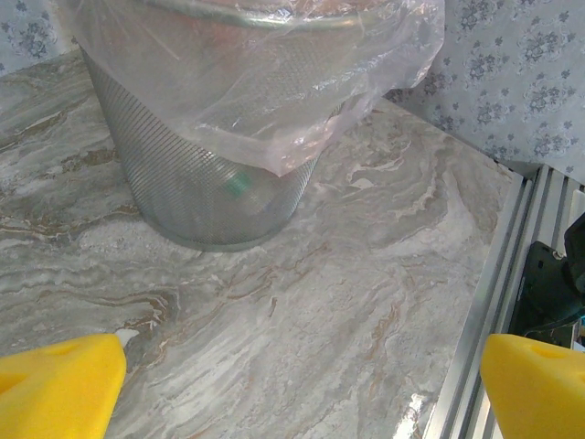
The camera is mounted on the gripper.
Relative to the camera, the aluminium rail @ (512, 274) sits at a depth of 493 mm.
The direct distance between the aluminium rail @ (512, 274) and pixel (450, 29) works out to 426 mm.
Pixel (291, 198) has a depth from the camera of 402 mm.
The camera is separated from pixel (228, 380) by 337 mm.
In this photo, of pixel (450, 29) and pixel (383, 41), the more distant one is pixel (450, 29).
